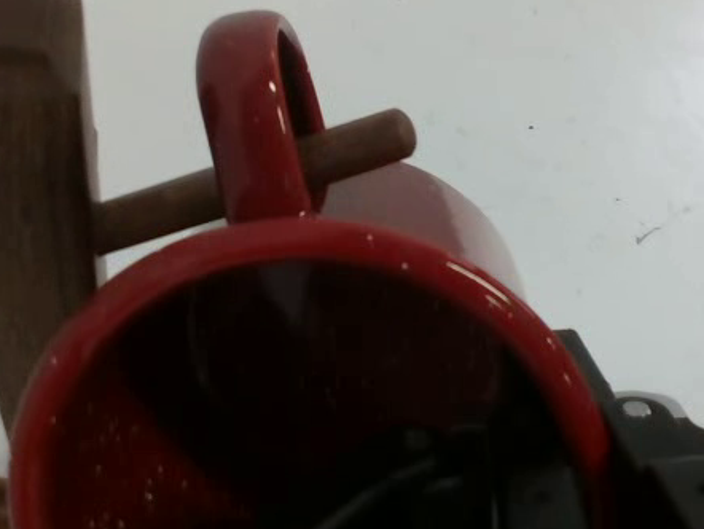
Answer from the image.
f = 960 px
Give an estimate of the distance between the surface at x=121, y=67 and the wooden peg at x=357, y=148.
approx. 0.424 meters
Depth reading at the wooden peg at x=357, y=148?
approx. 0.168 meters
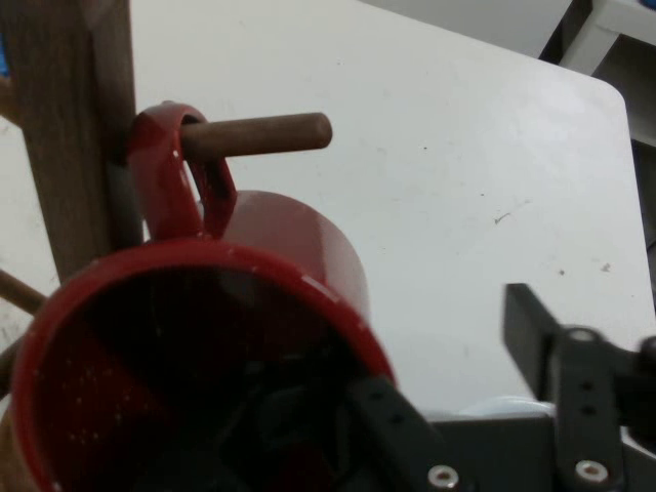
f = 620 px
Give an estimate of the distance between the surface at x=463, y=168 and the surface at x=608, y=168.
approx. 0.166 meters
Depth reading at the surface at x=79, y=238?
approx. 0.188 meters
